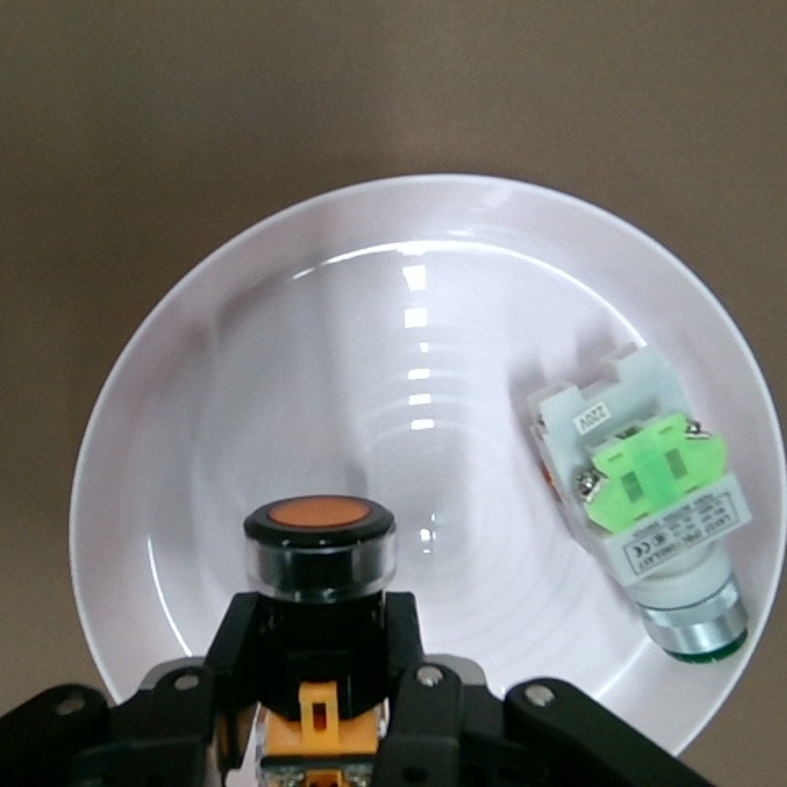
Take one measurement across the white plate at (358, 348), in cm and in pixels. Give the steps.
Real size ≈ 17.8 cm
Edges: (91, 418), (783, 483)
Size in the image = √((783 - 91)² + (483 - 418)²) = 695 px
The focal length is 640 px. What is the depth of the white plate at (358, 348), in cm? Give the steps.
Distance from the camera = focal length · real size / size in the image = 640 · 17.8 / 695 = 16.4 cm
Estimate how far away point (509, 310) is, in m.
0.168
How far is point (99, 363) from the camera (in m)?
0.166
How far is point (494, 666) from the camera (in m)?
0.188
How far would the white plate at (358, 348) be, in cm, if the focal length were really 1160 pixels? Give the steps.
Distance from the camera = focal length · real size / size in the image = 1160 · 17.8 / 695 = 29.7 cm
